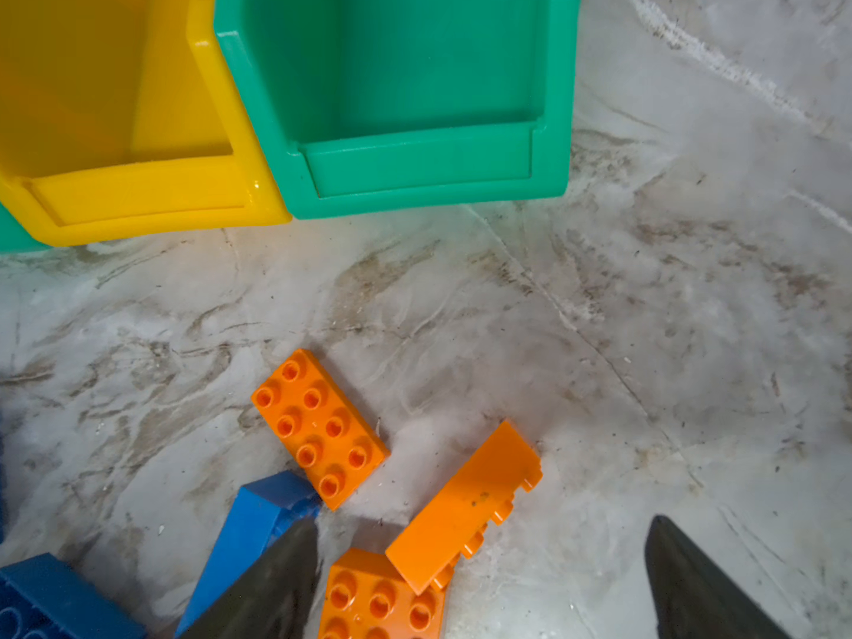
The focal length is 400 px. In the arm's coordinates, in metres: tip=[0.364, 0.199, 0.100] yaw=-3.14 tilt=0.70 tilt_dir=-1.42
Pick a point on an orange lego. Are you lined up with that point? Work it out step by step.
Orange lego: at (473, 500)
Where the gripper would land if lowered vertically: (502, 495)
Gap right in the image ~ -0.011 m
Gap up in the image ~ -0.002 m
Image right, in the arm's axes = (cos(yaw), sin(yaw)) = (cos(-3.14), sin(-3.14)) = (-1.000, -0.002)
Image up, in the arm's axes = (-sin(yaw), cos(yaw)) = (0.002, -1.000)
Move = gap right * image right + gap up * image up = -0.011 * (-1.000, -0.002) + (-0.002) * (0.002, -1.000) = (0.011, 0.002) m
Target = tip + move = (0.364, 0.199) + (0.011, 0.002) = (0.375, 0.201) m
Length of the move = sqrt(0.011**2 + 0.002**2) = 0.011 m
Lined up (within 0.02 m)? 0.011 < 0.02, so yes
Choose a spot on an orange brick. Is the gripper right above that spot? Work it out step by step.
Orange brick: at (308, 411)
Where the gripper would land if lowered vertically: (502, 495)
Gap right in the image ~ -0.090 m
Gap up in the image ~ 0.027 m
Image right, in the arm's axes = (cos(yaw), sin(yaw)) = (cos(-3.14), sin(-3.14)) = (-1.000, -0.002)
Image up, in the arm's axes = (-sin(yaw), cos(yaw)) = (0.002, -1.000)
Move = gap right * image right + gap up * image up = -0.090 * (-1.000, -0.002) + 0.027 * (0.002, -1.000) = (0.090, -0.027) m
Target = tip + move = (0.364, 0.199) + (0.090, -0.027) = (0.454, 0.172) m
Length of the move = sqrt(0.090**2 + (-0.027)**2) = 0.094 m
Lined up (within 0.02 m)? 0.094 >= 0.02, so no
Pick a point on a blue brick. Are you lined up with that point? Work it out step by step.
Blue brick: at (45, 622)
Where the gripper would land if lowered vertically: (502, 495)
Gap right in the image ~ -0.197 m
Gap up in the image ~ -0.057 m
Image right, in the arm's axes = (cos(yaw), sin(yaw)) = (cos(-3.14), sin(-3.14)) = (-1.000, -0.002)
Image up, in the arm's axes = (-sin(yaw), cos(yaw)) = (0.002, -1.000)
Move = gap right * image right + gap up * image up = -0.197 * (-1.000, -0.002) + (-0.057) * (0.002, -1.000) = (0.197, 0.057) m
Target = tip + move = (0.364, 0.199) + (0.197, 0.057) = (0.561, 0.256) m
Length of the move = sqrt(0.197**2 + 0.057**2) = 0.205 m
Lined up (within 0.02 m)? 0.205 >= 0.02, so no
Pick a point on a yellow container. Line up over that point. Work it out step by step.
Yellow container: at (84, 101)
Where the gripper would land if lowered vertically: (502, 495)
Gap right in the image ~ -0.210 m
Gap up in the image ~ 0.168 m
Image right, in the arm's axes = (cos(yaw), sin(yaw)) = (cos(-3.14), sin(-3.14)) = (-1.000, -0.002)
Image up, in the arm's axes = (-sin(yaw), cos(yaw)) = (0.002, -1.000)
Move = gap right * image right + gap up * image up = -0.210 * (-1.000, -0.002) + 0.168 * (0.002, -1.000) = (0.210, -0.168) m
Target = tip + move = (0.364, 0.199) + (0.210, -0.168) = (0.574, 0.031) m
Length of the move = sqrt(0.210**2 + (-0.168)**2) = 0.269 m
Lined up before the move (within 0.02 m)? 0.269 >= 0.02, so no
